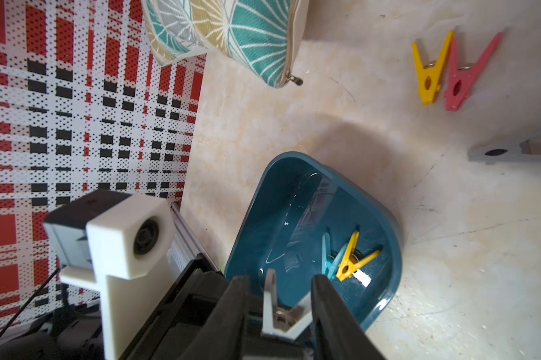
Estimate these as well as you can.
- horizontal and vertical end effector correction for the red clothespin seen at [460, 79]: 143 mm right; 81 mm up
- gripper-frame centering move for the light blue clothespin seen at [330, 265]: 57 mm right; 103 mm down
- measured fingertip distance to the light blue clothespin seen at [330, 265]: 158 mm
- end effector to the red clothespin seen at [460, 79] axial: 118 mm
